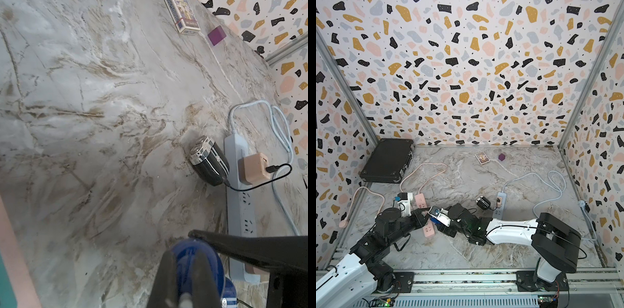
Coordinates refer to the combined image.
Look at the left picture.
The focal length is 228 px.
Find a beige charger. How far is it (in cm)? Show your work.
Location: (250, 168)
Edges: (243, 171), (269, 166)
Apparent span = sqrt((269 - 243)^2 + (171 - 166)^2) = 26 px
Physical span ≈ 4.2 cm
Distance = focal length * physical span / apparent span = 228 * 4.2 / 26 = 36.8 cm
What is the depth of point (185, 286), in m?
0.08
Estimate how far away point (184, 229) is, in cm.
30.2
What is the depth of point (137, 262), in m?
0.24
